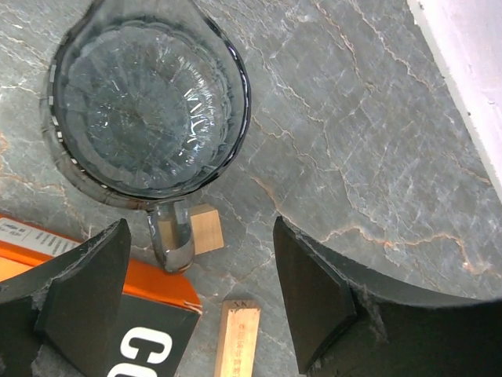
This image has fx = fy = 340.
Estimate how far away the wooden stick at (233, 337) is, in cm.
25.7
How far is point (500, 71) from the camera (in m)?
0.266
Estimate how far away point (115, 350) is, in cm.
17.6
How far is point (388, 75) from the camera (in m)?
0.264
